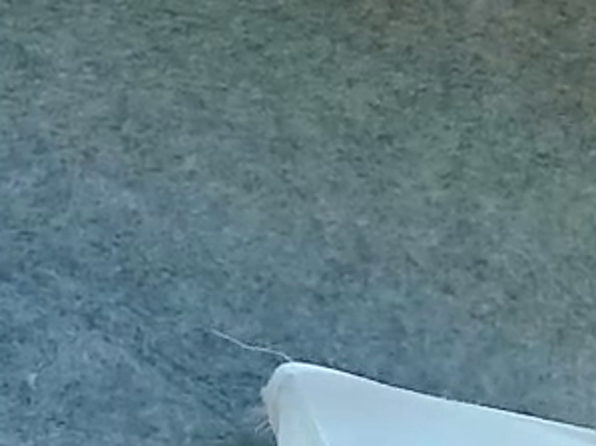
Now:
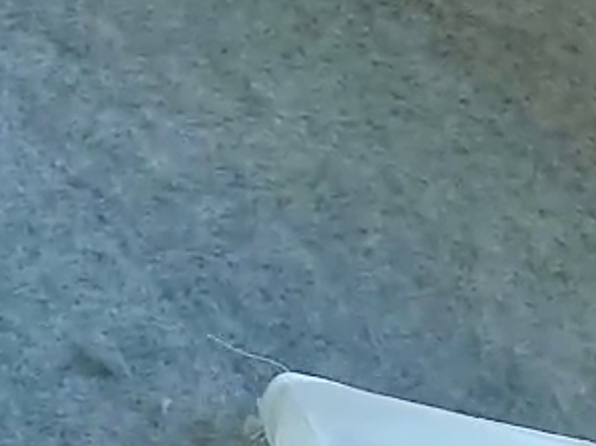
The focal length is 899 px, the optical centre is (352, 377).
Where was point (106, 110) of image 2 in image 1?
out of view
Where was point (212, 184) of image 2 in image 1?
[16, 157]
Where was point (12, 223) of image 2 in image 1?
out of view
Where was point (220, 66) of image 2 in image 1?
out of view
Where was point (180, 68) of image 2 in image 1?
out of view
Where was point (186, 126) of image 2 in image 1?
out of view
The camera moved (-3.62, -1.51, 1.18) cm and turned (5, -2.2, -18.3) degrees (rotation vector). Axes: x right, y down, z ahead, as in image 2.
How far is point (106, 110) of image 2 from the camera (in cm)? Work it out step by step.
Match in image 1: out of view, so can't triangulate
Depth ~ 37.9 cm
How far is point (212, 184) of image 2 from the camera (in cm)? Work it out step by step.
Match in image 1: (16, 157)
Lens distortion: small
Without the rotation = (16, 157) rotated by (-5, 2.2, 18.3) degrees = (132, 154)
Disparity in x = 132 - 212 = -80 px
Pixels from centre = 132 - 352 = -220 px
Depth = (focal length * move right - pixels from centre * move ahead) / disparity = (899 * (-3.62) - (-220) * 1.18) / (-80) = (-3254.38 - (-259.6)) / (-80) = -2994.78 / (-80) = 37.4 cm
